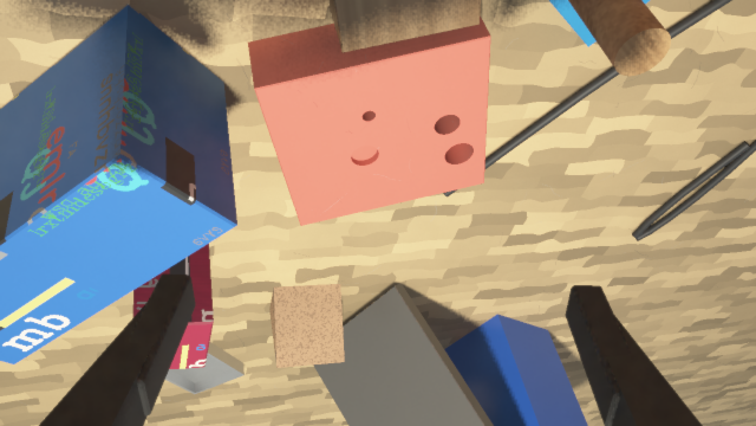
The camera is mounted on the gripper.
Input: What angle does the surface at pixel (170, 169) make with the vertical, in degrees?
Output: 0°
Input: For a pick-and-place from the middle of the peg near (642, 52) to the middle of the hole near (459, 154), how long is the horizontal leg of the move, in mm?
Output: 93 mm
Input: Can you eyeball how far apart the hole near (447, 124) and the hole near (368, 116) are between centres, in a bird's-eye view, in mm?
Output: 37 mm
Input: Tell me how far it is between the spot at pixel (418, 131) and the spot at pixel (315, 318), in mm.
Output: 175 mm
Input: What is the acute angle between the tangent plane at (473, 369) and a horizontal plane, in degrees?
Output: 90°
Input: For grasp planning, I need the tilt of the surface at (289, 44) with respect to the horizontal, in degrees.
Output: 90°
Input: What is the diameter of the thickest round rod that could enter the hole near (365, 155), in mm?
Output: 13 mm
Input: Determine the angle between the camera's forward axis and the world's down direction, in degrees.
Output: 53°
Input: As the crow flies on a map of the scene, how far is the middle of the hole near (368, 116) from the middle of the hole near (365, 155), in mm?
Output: 24 mm
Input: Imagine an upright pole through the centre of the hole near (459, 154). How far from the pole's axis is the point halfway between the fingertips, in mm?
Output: 95 mm
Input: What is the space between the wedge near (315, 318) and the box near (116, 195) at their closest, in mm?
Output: 140 mm
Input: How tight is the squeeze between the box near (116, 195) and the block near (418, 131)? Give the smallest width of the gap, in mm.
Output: 15 mm
